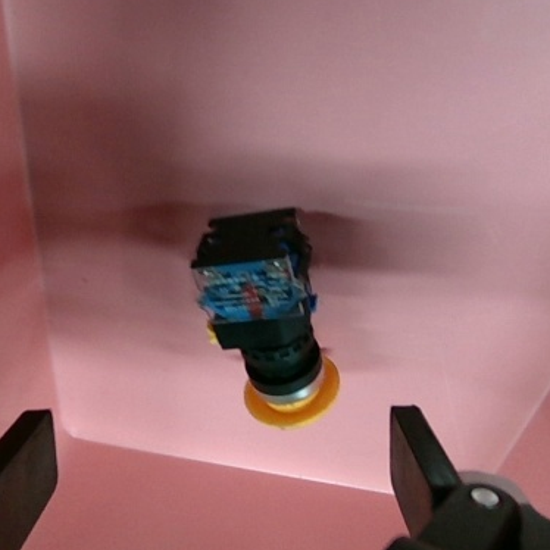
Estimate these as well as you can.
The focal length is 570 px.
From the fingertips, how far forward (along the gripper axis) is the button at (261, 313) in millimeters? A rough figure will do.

29mm.

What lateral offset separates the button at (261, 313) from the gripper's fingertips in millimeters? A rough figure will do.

11mm to the right.

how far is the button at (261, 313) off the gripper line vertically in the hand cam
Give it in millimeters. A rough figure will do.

22mm up.

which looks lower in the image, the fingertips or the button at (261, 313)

The fingertips.

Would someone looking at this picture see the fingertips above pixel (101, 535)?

Yes.

